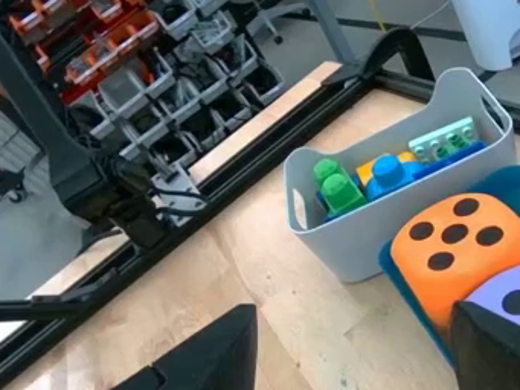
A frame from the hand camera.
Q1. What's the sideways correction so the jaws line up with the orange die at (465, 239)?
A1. right 9.0 centimetres

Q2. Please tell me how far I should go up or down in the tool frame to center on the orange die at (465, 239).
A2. down 5.4 centimetres

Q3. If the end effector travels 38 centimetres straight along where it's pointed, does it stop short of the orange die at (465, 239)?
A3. no

